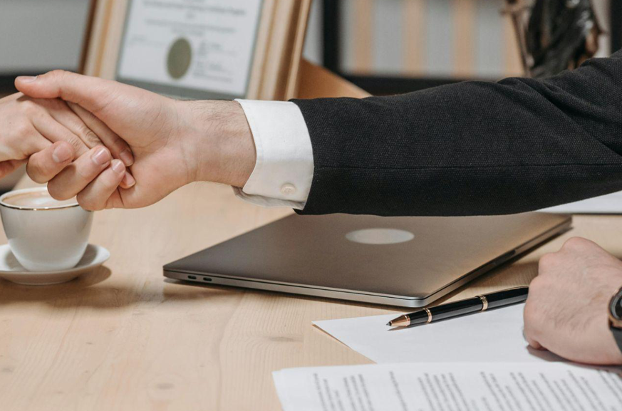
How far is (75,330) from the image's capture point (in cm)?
89

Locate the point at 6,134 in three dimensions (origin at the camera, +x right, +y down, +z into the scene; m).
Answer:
(-0.33, -0.08, 1.09)

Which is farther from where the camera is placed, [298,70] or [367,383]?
[298,70]

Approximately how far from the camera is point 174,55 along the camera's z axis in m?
1.68

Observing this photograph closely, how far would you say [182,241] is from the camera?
1193 millimetres

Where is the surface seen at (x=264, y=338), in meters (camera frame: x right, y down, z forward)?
(-0.04, 0.12, 0.87)

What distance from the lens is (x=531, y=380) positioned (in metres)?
0.77

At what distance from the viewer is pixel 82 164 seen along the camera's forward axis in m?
1.04

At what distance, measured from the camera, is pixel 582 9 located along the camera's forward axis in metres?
1.63

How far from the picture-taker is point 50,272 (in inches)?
39.6

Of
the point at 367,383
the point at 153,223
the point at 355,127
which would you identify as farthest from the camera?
the point at 153,223

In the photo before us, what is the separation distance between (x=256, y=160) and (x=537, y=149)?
310mm

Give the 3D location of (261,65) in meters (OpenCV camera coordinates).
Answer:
(-0.08, -0.22, 1.60)

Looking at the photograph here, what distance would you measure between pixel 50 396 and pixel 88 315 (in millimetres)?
191

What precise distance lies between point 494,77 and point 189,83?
810 millimetres

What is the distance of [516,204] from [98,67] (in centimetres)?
89

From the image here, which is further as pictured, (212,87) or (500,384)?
(212,87)

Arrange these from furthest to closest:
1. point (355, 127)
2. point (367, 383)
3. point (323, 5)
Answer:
point (323, 5) > point (355, 127) > point (367, 383)

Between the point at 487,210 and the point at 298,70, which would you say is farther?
the point at 298,70

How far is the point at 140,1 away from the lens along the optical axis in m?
1.73

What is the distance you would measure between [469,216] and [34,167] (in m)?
0.50

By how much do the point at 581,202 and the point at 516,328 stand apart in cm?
52

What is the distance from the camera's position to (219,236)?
122cm
